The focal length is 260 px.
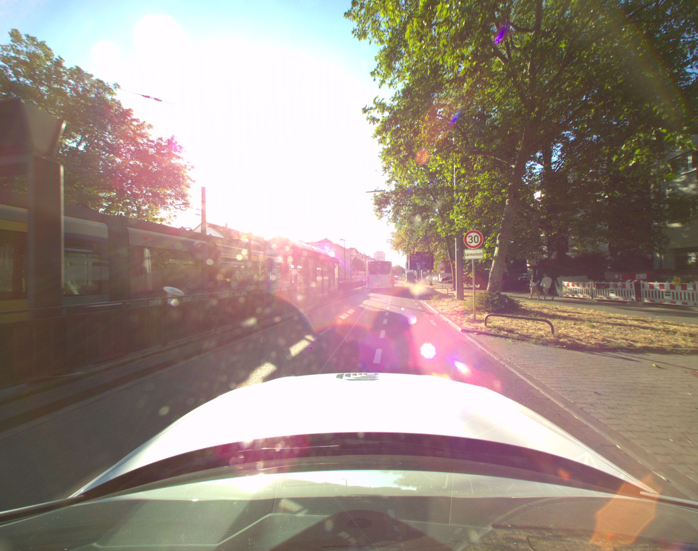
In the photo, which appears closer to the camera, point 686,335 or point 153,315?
point 153,315

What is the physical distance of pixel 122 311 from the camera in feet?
14.0

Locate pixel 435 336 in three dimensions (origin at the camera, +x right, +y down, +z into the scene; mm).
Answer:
(2081, 1582, 6705)

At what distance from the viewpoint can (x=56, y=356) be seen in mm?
3414

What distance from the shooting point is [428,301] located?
48.5ft

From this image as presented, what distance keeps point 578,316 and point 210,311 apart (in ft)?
35.4

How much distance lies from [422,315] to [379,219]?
15.5 m

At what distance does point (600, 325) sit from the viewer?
6.97 meters

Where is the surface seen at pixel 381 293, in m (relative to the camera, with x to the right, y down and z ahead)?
(2.40, 1.74, 22.93)

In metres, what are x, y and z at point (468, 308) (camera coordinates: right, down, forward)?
(4.58, 1.37, 10.48)

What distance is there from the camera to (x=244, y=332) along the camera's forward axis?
6.59 meters

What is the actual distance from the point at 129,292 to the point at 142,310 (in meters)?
3.14

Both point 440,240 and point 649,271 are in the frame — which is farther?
point 440,240

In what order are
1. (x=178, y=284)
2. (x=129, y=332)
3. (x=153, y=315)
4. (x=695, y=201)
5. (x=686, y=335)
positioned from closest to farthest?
(x=129, y=332)
(x=153, y=315)
(x=686, y=335)
(x=178, y=284)
(x=695, y=201)

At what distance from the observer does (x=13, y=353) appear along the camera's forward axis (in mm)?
3029

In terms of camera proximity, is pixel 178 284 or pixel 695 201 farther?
pixel 695 201

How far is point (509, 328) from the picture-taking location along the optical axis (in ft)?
21.9

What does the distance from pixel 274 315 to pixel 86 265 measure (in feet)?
15.9

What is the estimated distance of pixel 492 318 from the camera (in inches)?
332

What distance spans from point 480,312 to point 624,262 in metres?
15.9

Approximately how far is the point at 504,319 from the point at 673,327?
3669mm

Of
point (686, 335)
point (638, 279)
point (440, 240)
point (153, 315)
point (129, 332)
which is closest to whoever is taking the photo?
point (129, 332)

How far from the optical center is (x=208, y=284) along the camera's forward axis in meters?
9.89
